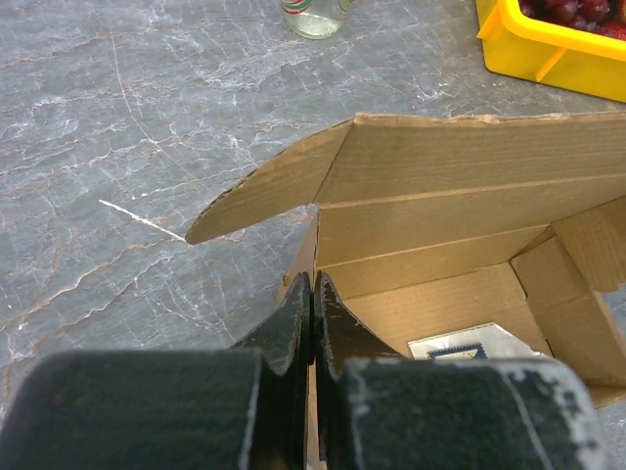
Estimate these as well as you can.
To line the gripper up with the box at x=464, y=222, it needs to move 2.9 in right.
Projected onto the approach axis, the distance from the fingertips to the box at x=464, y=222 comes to 1.8 in.
